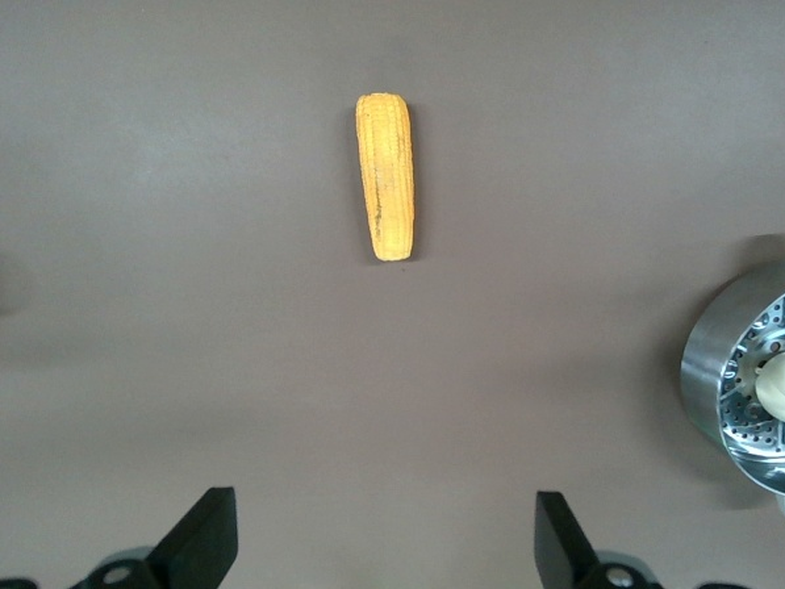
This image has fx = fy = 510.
Please report the up or down distance, in the wrist camera image, between the gripper's pointing line and the corn at <384, 137>. Answer in centimeters. Round it. Answer in a sentence.
Answer: The vertical component of the corn at <384, 137>'s offset from the gripper axis, in the wrist image, is 19 cm up.
From the jaws, how far left or right is the corn at <384, 137>? Answer in centimeters. Round it. Answer in a sentence.
Answer: For the fingers to line up with the corn at <384, 137>, the hand should shift 2 cm to the left.
Work out how far the corn at <384, 137> is from the camera's viewpoint. Answer in centimeters. Round it. Answer in a sentence.
Answer: Seen from the camera, the corn at <384, 137> lies at a depth of 46 cm.
